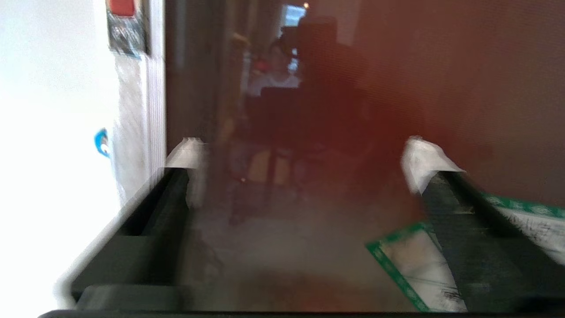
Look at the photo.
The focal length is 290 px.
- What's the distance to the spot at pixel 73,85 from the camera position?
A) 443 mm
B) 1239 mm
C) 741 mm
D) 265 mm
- A) 443 mm
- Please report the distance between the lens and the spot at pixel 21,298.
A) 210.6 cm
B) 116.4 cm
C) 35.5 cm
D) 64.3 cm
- D) 64.3 cm
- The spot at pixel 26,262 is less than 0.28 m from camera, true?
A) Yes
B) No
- B) No
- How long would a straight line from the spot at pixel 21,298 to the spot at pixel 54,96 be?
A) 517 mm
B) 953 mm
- A) 517 mm
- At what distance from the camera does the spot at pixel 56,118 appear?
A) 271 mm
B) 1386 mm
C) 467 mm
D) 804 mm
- C) 467 mm
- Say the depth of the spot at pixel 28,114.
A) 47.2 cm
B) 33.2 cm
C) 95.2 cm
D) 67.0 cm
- A) 47.2 cm
